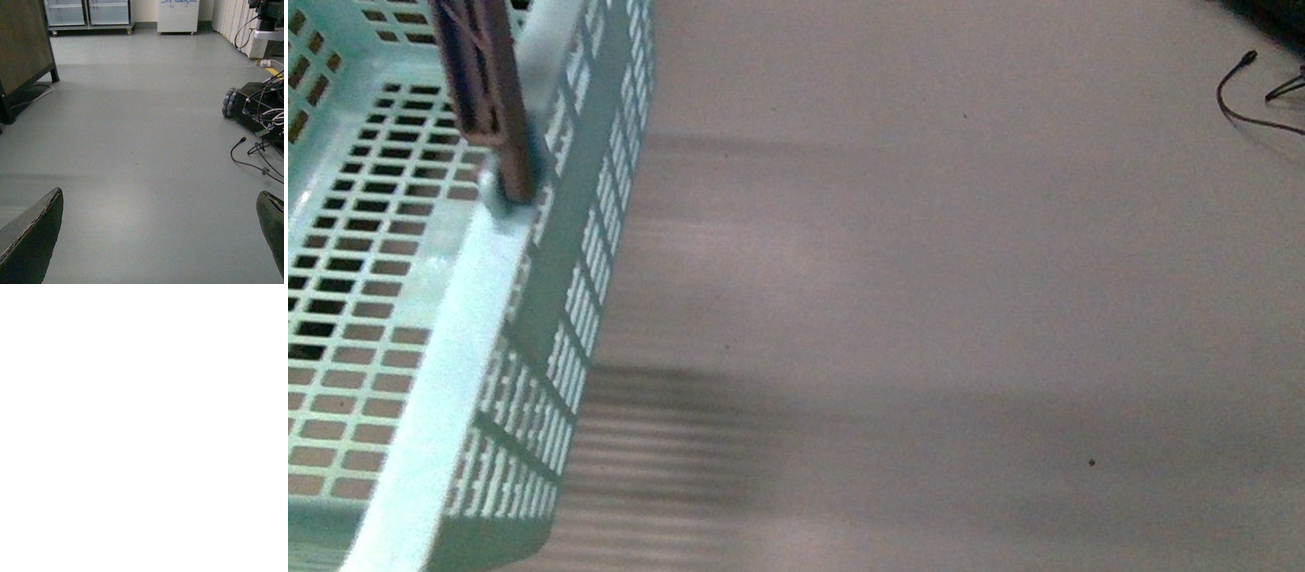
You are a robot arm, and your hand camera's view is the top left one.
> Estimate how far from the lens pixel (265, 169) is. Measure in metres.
0.877 m
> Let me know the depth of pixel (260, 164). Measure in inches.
36.3 in
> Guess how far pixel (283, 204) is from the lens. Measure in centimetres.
8.7 cm
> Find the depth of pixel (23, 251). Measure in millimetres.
70 mm
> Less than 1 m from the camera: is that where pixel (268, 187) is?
yes
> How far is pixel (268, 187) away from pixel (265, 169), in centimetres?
8.8 cm
